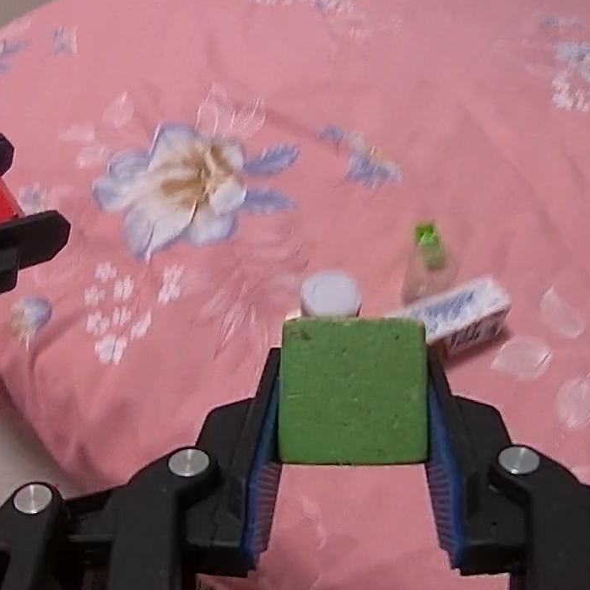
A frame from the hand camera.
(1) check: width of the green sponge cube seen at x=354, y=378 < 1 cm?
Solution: No.
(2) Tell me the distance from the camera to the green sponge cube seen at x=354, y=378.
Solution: 9.8 cm.
